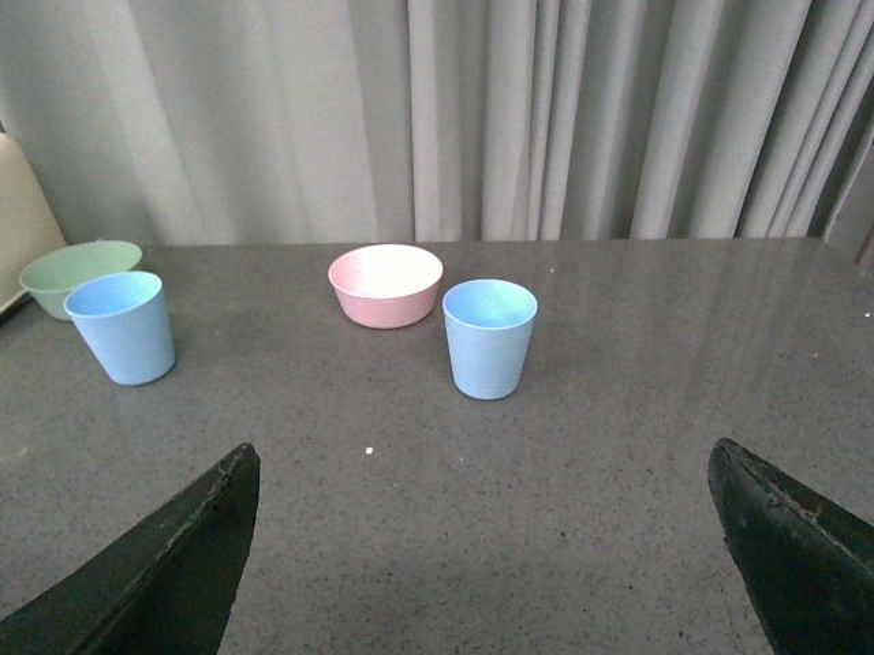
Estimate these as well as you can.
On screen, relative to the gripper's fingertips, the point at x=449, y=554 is lower.
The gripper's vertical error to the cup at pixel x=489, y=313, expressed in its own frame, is 6.2 in down.
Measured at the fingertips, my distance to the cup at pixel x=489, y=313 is 15.3 in.
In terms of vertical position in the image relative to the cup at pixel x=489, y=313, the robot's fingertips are further down.
